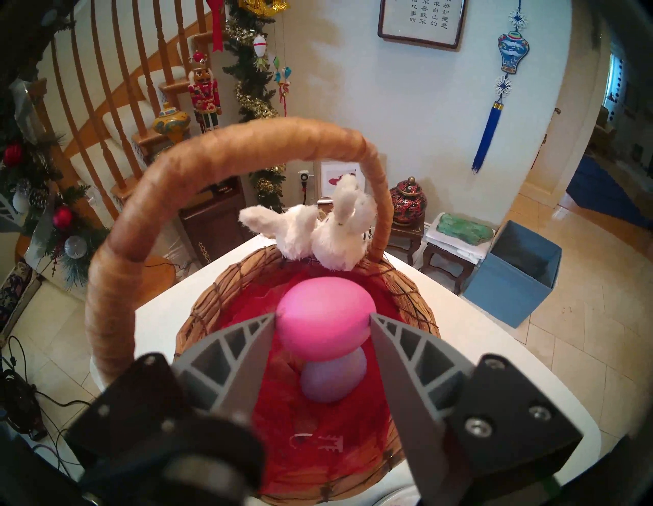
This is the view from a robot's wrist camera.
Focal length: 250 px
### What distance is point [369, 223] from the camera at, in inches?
7.7 inches

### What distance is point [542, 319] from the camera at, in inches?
46.5 inches

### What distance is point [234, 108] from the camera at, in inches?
40.2 inches

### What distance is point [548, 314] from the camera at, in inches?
47.2 inches

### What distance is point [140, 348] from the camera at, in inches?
12.3 inches

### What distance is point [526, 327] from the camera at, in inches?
45.4 inches

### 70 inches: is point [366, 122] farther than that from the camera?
No

